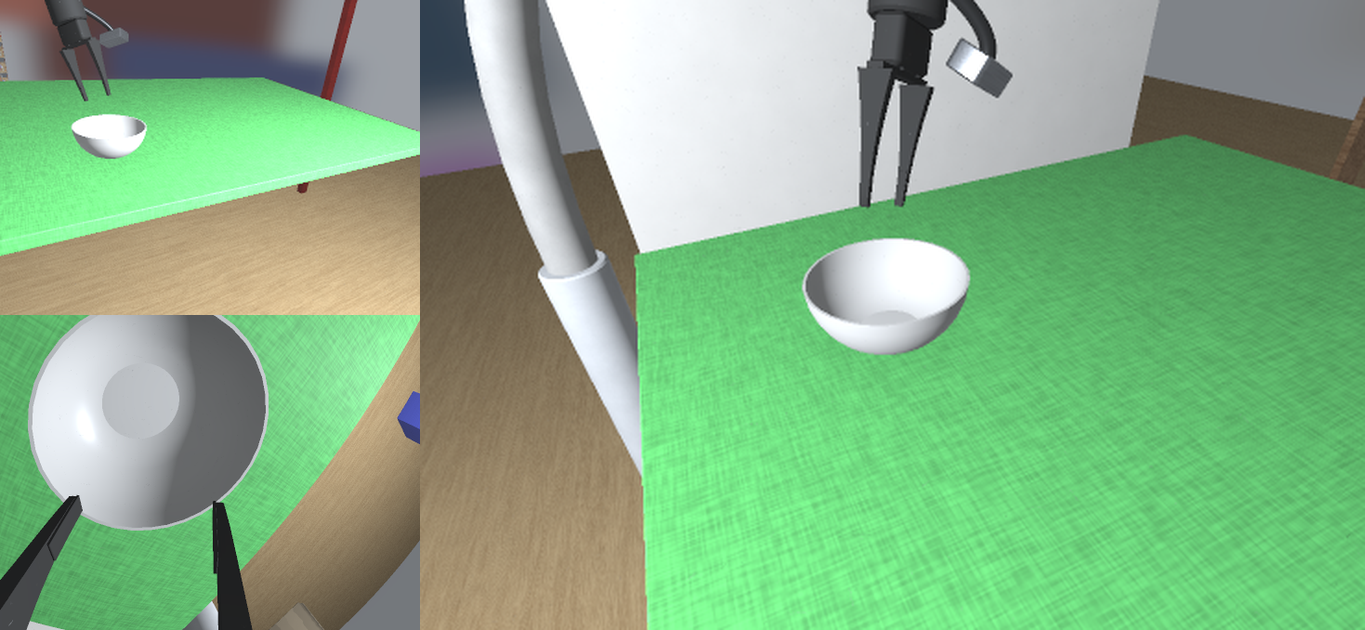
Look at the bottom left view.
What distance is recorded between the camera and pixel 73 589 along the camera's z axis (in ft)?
1.096

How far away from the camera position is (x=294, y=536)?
1.953 m

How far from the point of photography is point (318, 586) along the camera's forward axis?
100.96 inches

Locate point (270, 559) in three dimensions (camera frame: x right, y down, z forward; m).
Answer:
(0.426, 0.609, 1.980)

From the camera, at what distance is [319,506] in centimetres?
190.6

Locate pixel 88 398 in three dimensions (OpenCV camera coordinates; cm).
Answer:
(-10.4, -6.2, 22.9)

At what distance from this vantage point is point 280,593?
7.564ft

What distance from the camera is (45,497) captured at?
26.3 cm

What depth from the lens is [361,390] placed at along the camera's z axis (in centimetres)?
35.8

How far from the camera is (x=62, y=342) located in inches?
5.79

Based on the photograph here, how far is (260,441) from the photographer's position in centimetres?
23.7

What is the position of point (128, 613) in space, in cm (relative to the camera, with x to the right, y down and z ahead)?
(-12.0, 21.2, 39.4)

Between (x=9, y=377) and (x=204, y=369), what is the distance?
172mm

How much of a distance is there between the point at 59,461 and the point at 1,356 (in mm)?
106
